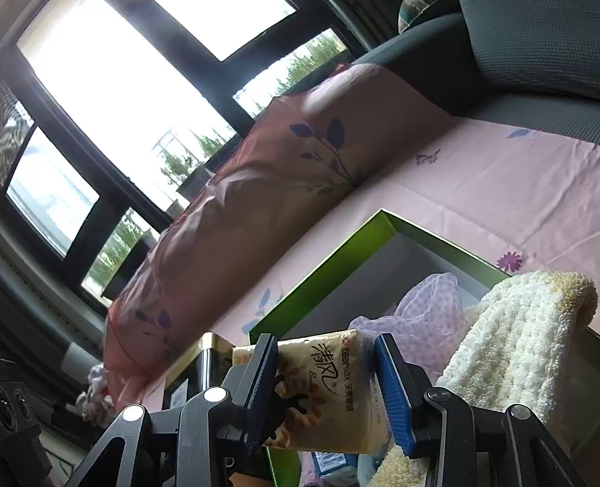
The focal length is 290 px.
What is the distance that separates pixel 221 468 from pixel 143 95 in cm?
145.6

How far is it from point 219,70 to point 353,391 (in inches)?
52.10

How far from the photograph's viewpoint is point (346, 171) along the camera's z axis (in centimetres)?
55.9

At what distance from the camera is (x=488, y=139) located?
1.250 feet

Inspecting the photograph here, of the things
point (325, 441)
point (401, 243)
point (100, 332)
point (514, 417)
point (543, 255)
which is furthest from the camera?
point (100, 332)

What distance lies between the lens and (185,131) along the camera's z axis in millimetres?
1215

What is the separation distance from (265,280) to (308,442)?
45.5 centimetres

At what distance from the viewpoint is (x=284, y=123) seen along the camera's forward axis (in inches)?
22.31

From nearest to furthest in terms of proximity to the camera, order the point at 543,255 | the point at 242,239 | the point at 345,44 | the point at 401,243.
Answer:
1. the point at 543,255
2. the point at 401,243
3. the point at 242,239
4. the point at 345,44

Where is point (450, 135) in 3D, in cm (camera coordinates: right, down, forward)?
(28.0, -21.2, 46.2)

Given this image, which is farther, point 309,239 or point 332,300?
point 309,239

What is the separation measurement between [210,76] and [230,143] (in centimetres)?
34.7

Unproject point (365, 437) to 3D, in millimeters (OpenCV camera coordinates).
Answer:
(24, 75, 90)

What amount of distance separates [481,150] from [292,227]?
1.276 ft

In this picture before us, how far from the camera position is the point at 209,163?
4.317 feet

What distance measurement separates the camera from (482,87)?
0.498 m

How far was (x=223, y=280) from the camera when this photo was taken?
0.614 meters

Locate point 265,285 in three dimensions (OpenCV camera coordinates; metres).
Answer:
(-0.066, 0.079, 0.533)

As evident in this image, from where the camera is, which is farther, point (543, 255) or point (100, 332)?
point (100, 332)

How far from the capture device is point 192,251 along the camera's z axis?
62.1cm

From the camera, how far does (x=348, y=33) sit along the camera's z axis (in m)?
1.098

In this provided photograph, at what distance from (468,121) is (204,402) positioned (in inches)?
23.94

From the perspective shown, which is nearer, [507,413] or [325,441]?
[507,413]
